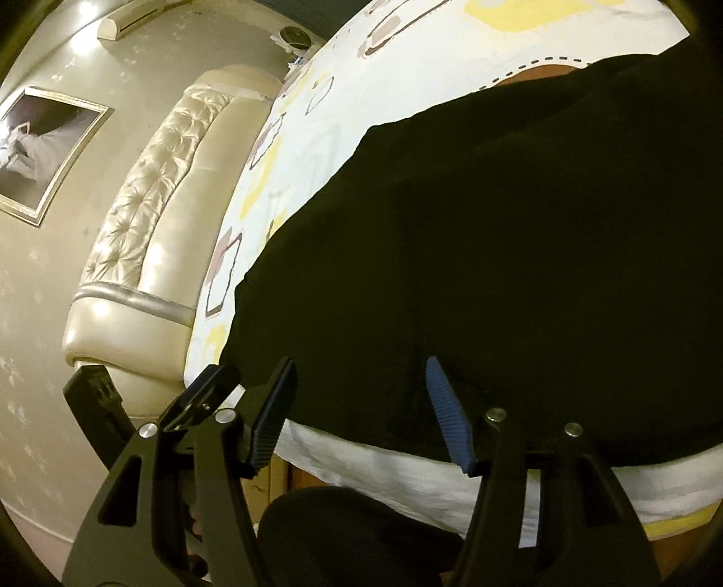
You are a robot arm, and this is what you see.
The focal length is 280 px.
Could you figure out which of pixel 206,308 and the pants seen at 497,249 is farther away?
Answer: pixel 206,308
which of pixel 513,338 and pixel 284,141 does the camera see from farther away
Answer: pixel 284,141
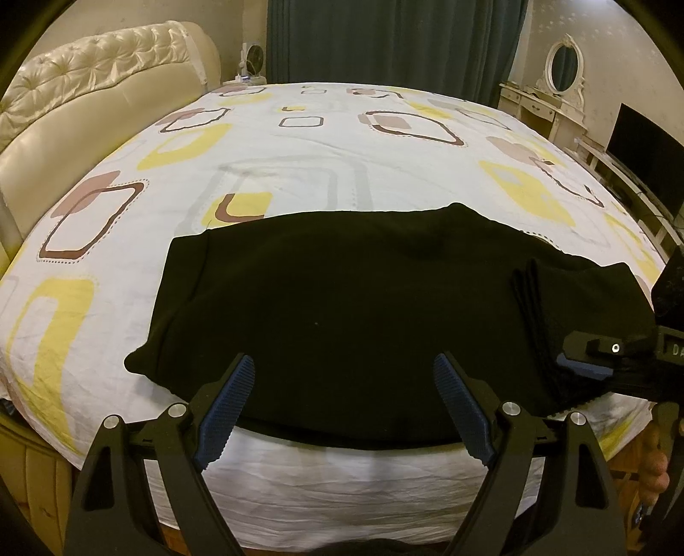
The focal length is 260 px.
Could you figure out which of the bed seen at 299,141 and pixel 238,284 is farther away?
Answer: bed seen at 299,141
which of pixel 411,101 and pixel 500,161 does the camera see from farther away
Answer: pixel 411,101
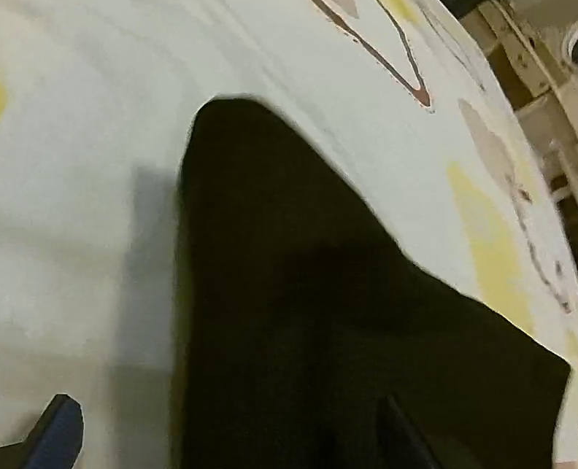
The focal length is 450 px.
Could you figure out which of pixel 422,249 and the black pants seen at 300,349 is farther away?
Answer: pixel 422,249
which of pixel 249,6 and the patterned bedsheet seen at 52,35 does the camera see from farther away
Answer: pixel 249,6
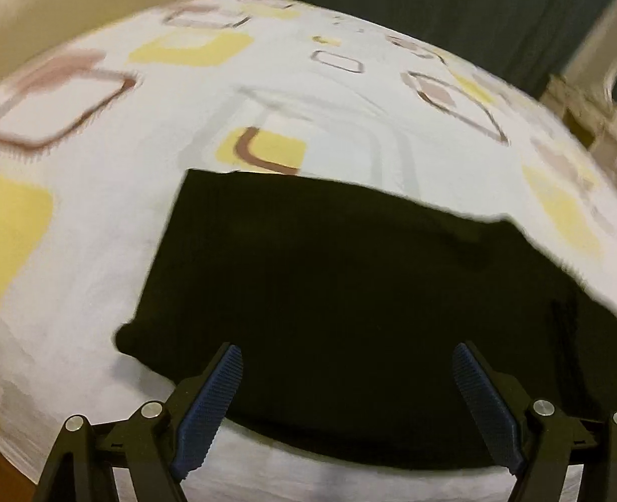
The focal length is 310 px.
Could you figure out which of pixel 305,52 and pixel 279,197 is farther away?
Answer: pixel 305,52
